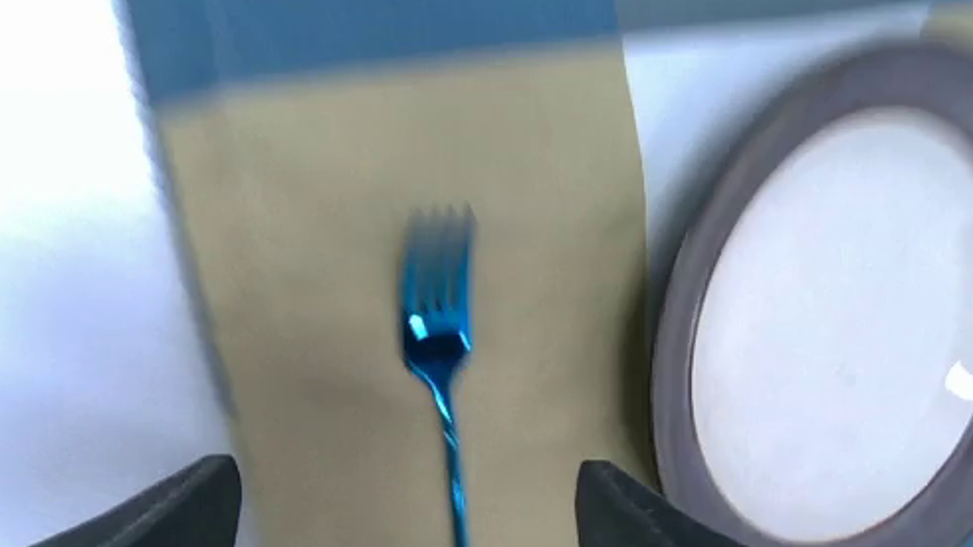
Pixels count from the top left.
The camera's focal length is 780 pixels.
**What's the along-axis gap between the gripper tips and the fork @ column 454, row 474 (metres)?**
0.059 metres.

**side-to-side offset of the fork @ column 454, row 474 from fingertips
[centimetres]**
1.1 centimetres to the right.

